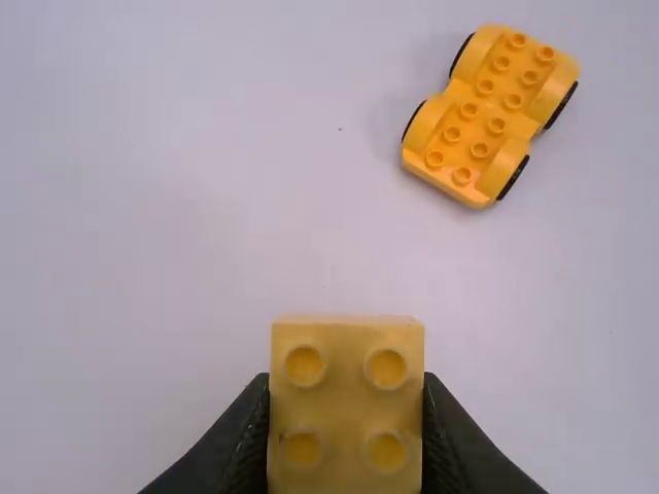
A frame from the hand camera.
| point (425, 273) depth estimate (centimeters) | 21.2 |
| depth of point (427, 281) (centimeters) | 21.1 |
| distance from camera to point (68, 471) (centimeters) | 21.1 |
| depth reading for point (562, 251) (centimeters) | 20.7 |
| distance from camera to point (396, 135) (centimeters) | 22.9 |
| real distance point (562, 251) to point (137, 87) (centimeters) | 27.1 |
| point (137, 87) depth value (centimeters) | 25.6 |
